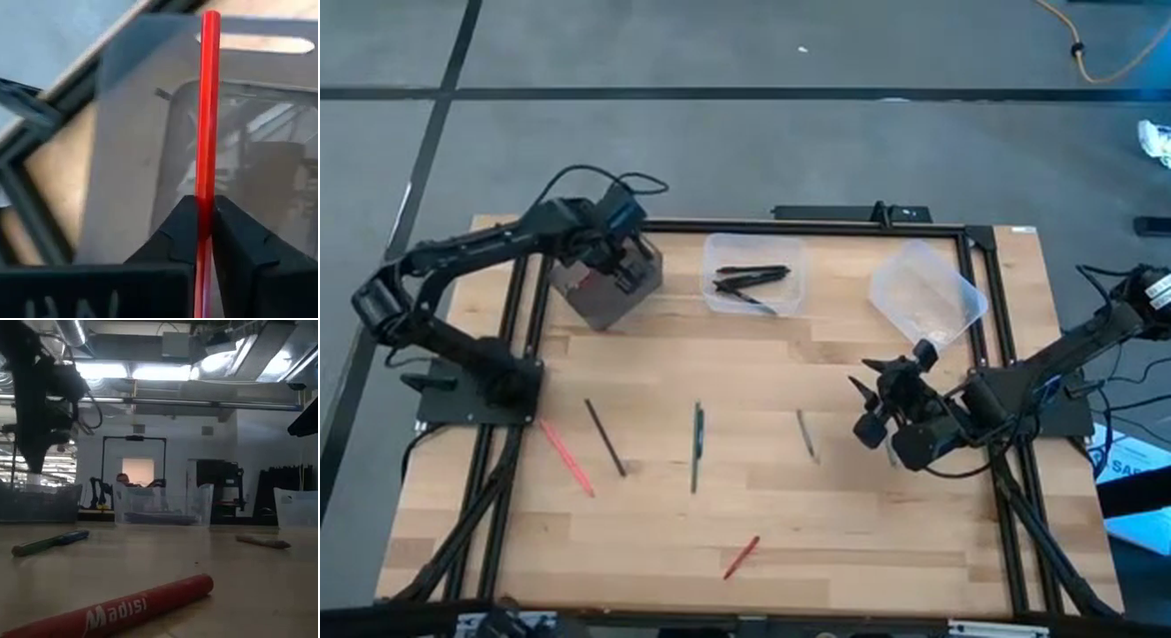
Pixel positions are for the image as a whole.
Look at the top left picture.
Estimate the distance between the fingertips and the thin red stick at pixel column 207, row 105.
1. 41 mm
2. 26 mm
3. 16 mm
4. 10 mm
1.
